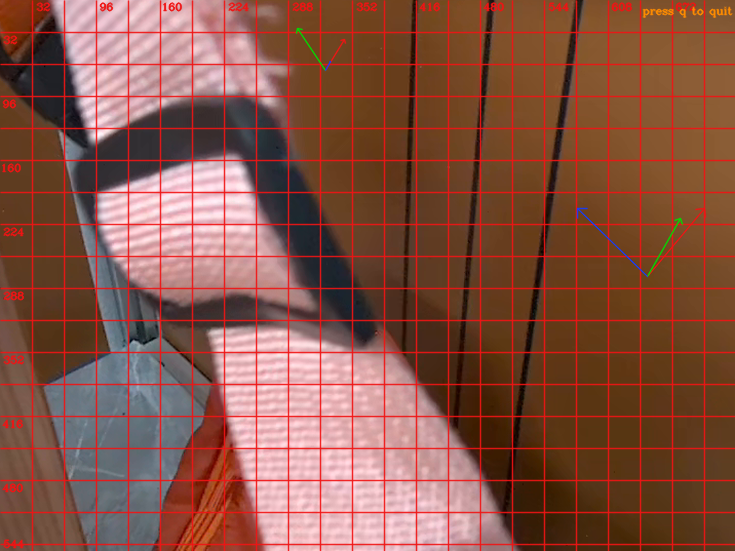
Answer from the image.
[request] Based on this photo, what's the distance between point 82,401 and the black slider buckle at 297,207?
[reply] 54.9 cm
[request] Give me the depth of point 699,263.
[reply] 24.6 cm
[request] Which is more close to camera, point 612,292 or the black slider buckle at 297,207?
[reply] The black slider buckle at 297,207
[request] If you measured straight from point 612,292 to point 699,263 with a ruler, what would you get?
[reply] 3.5 cm
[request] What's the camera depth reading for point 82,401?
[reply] 55.2 cm
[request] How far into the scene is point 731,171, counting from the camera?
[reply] 22.7 cm
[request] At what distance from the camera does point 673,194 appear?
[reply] 24.2 cm
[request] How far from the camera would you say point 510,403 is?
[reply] 33.7 cm
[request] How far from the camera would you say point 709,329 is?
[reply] 25.1 cm
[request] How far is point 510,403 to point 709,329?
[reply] 10.7 cm
